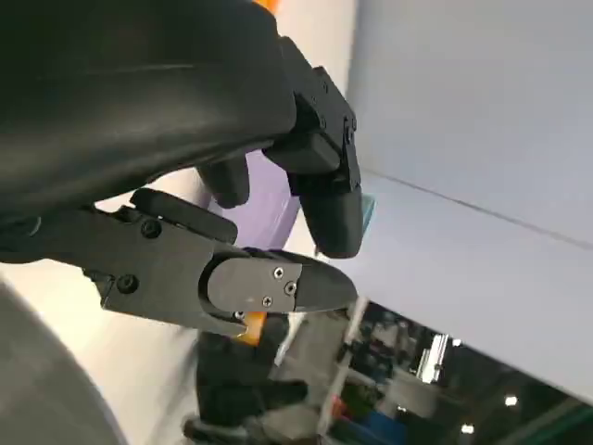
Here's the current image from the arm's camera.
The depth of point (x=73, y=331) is 24.1 centimetres.
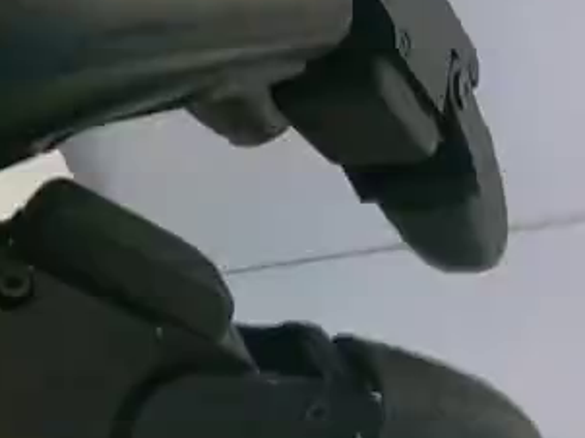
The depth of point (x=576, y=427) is 72.6 centimetres.
